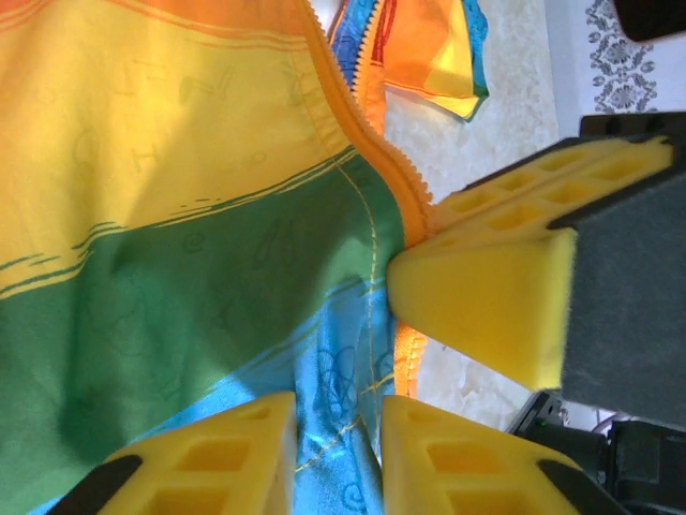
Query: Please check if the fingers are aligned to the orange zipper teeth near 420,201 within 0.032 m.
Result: no
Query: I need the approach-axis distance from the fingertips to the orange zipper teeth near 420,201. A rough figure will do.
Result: approx. 0.03 m
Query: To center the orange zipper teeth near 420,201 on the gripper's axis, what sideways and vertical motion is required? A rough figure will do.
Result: right 0.02 m and up 0.04 m
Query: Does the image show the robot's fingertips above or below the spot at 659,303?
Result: below
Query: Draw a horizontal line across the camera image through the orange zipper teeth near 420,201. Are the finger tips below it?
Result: yes
